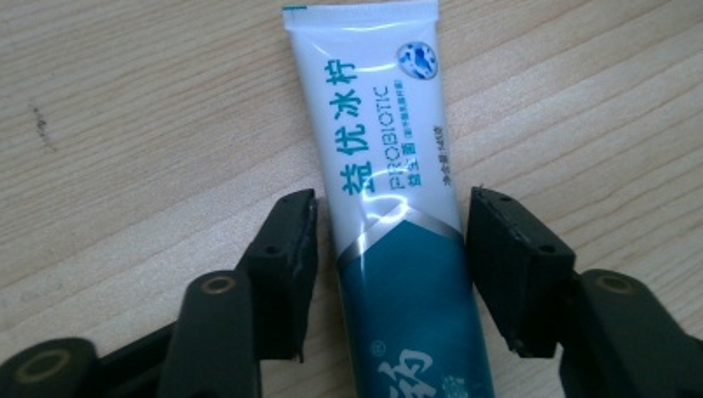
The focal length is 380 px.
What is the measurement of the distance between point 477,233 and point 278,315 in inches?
1.86

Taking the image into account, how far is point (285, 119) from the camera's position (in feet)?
0.377

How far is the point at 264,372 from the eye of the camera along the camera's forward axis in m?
0.107

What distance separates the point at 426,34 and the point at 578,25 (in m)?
0.051

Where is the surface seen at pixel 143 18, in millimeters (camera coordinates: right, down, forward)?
(-66, -58, 119)

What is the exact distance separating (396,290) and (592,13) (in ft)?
0.351

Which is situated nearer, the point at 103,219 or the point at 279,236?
the point at 279,236

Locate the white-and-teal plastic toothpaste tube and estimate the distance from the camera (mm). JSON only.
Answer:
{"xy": [395, 189], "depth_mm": 95}

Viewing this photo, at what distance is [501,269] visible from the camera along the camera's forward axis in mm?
76

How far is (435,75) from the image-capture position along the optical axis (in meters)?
0.106

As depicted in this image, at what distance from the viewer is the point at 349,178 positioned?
9.5 cm

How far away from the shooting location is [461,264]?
3.36 inches

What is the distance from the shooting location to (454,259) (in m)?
0.088

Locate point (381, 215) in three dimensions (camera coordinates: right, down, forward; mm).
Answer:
(7, 4, 94)

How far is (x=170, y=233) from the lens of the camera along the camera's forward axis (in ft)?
0.365

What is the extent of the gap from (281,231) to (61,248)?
8.1 centimetres
